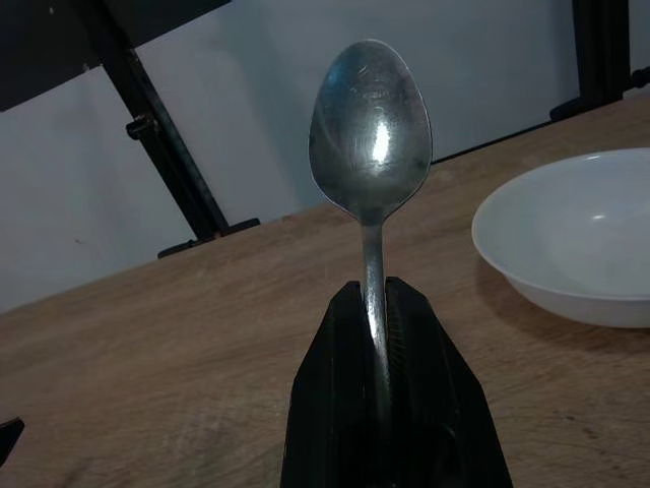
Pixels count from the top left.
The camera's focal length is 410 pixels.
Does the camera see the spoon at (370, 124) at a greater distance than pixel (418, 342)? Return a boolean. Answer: True
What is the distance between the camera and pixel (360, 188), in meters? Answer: 0.119 m
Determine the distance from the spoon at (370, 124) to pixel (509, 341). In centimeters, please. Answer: 19.7 cm
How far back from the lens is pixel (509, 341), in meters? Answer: 0.256 m
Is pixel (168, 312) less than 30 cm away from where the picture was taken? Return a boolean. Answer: False
